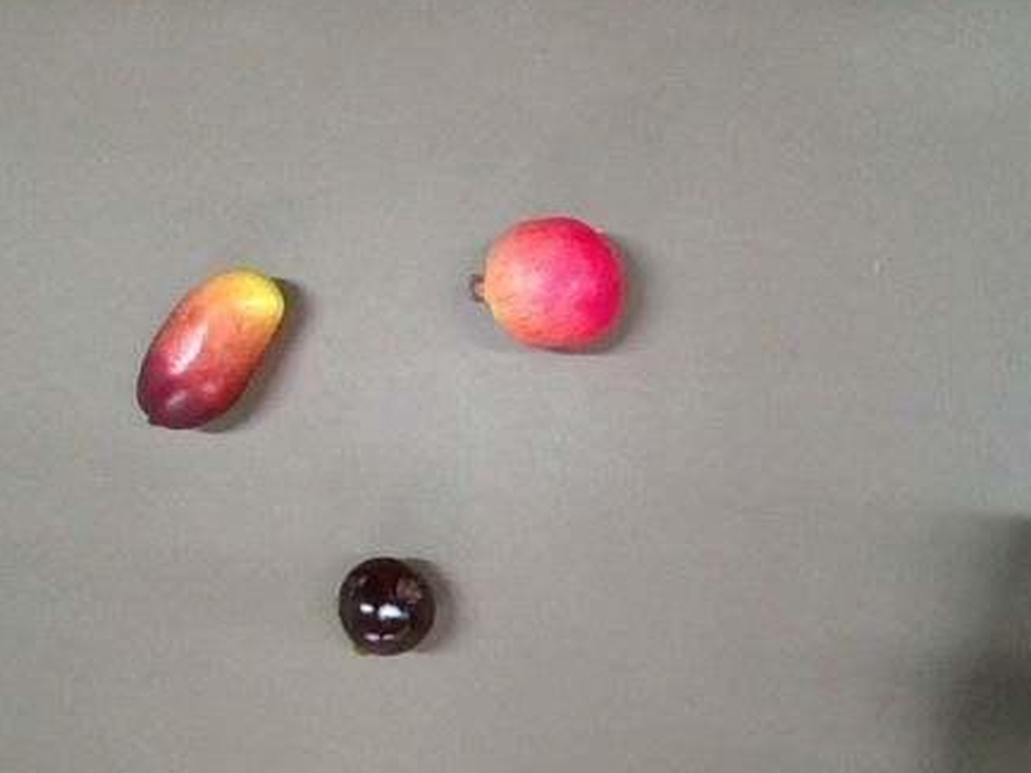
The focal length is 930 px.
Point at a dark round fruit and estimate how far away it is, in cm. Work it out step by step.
Pixel: (385, 604)
Opposite edges: (337, 607), (433, 607)
Span in the image = 433 − 337 = 96 px
True span ≈ 5.8 cm
Distance = focal length × true span ÷ span in the image = 930 × 5.8 ÷ 96 = 56.2 cm
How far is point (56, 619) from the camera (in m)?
0.68
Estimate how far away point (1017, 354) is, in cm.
50.3
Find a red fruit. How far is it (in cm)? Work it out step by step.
Pixel: (550, 287)
Opposite edges: (504, 235), (602, 332)
Span in the image = √((602 − 504)² + (332 − 235)²) = 138 px
True span ≈ 7.7 cm
Distance = focal length × true span ÷ span in the image = 930 × 7.7 ÷ 138 = 51.9 cm
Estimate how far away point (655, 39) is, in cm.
55.2
